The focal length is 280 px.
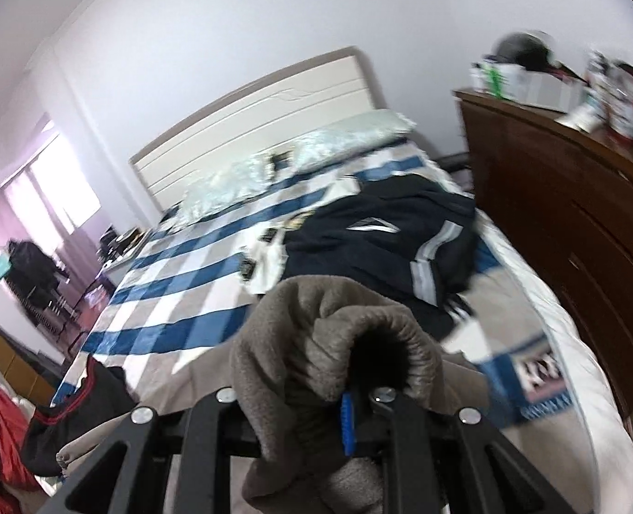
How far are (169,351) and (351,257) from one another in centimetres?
57.9

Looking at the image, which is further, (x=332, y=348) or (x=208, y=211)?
(x=208, y=211)

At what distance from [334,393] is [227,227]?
129.8 centimetres

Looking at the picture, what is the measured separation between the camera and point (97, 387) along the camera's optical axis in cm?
56.7

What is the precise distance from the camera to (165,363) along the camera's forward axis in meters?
0.67

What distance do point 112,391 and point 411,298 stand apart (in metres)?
0.78

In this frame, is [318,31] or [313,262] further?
[318,31]

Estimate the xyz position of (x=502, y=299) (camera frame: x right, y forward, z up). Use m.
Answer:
(0.347, 0.439, -0.074)

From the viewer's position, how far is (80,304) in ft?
9.49

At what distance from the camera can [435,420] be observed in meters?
0.07

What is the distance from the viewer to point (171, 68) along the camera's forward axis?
1.38 metres

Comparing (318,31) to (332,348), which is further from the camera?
(318,31)

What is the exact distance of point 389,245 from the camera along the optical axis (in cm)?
52.4

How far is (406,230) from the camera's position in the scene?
21.93 inches

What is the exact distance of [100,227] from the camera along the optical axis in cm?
345.9

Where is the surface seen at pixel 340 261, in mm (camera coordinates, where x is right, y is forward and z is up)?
(49, 565, -8)

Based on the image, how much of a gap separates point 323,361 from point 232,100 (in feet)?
5.94

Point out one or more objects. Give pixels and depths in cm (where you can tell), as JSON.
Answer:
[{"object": "bed", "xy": [196, 286], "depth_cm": 96.0}, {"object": "brown wooden dresser", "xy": [583, 221]}, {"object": "dark navy jacket", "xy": [393, 250], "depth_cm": 51.9}]
